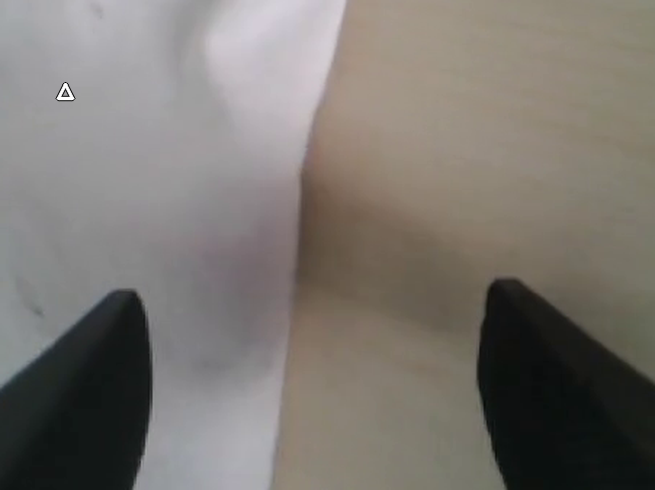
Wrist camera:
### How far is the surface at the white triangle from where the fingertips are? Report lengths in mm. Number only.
107

